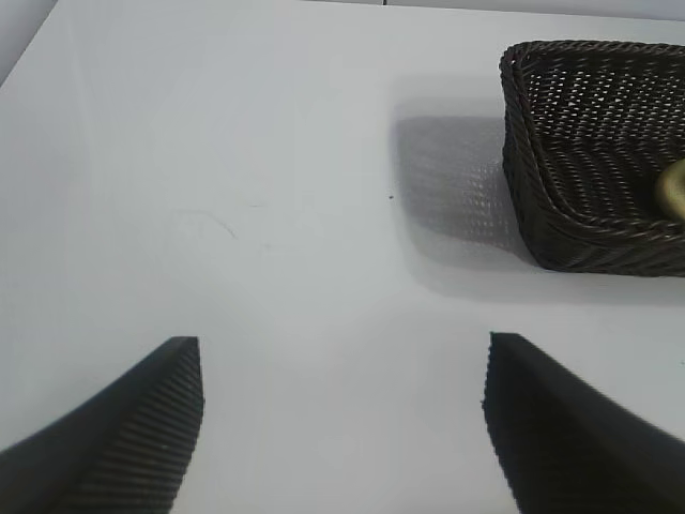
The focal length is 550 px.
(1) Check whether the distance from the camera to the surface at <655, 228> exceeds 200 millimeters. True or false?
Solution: True
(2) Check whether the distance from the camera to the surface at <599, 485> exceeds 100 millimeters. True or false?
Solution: False
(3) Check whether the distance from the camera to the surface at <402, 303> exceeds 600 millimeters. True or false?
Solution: False
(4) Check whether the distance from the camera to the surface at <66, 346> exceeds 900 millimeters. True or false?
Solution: False
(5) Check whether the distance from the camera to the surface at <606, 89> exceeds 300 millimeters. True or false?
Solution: True
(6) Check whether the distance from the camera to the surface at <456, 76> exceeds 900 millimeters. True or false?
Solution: False
